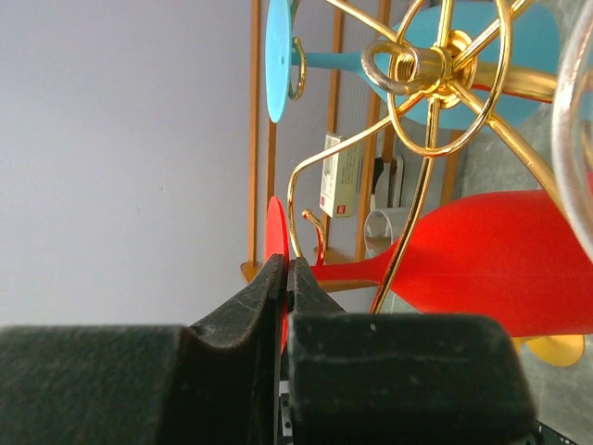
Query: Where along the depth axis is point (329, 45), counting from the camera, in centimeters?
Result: 73.3 cm, roughly.
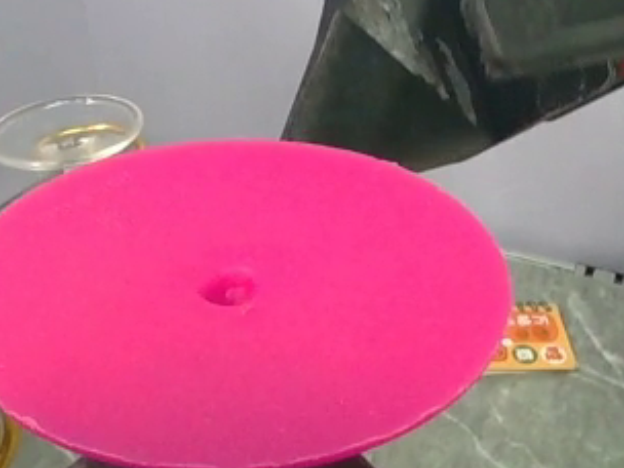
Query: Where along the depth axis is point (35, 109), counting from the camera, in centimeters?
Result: 37.5 cm, roughly.
